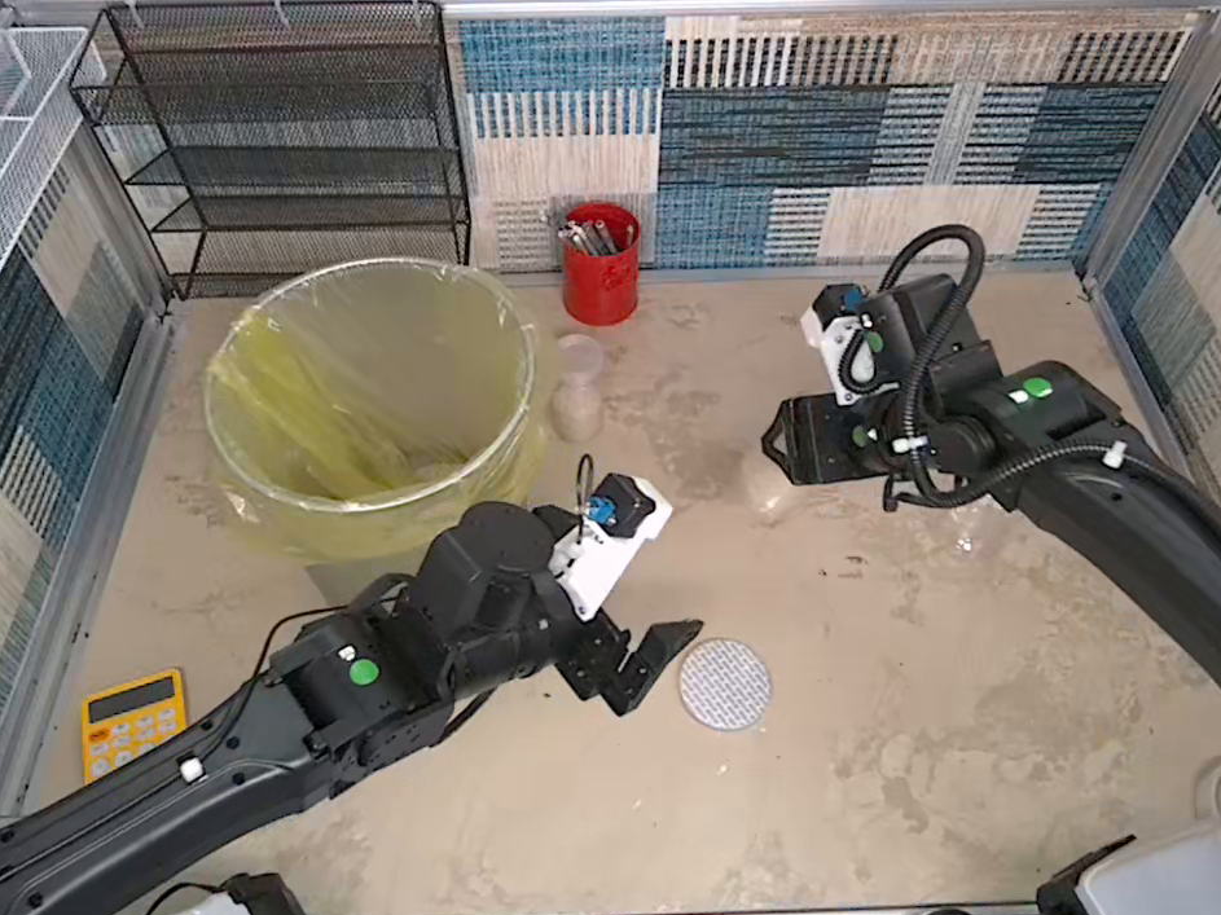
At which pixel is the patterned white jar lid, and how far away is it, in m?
(724, 683), 0.893 m
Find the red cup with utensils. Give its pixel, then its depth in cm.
(600, 241), 105.8 cm
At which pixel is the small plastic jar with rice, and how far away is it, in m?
(578, 403), 1.041 m
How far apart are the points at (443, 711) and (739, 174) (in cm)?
79.5
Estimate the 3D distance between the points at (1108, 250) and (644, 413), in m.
0.628
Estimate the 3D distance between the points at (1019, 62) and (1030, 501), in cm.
67.3
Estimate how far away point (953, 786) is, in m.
0.849
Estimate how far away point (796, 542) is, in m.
1.005
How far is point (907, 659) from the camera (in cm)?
92.2
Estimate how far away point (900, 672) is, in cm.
91.3
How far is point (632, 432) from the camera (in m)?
1.088
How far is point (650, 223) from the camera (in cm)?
121.7
